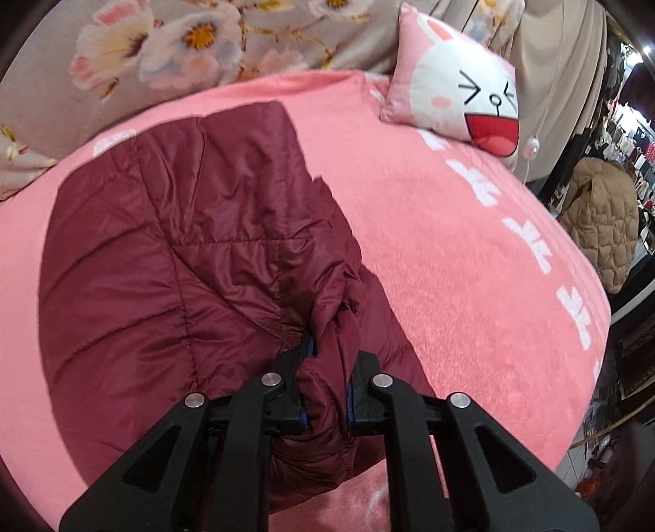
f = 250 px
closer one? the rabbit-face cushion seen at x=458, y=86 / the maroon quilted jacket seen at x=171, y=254 The maroon quilted jacket
